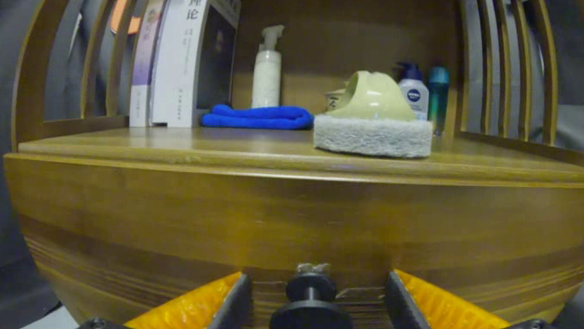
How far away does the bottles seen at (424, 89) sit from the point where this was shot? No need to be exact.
Around 41 cm
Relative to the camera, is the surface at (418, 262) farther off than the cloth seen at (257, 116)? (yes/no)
No
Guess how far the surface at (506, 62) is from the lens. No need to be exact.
Around 27 cm
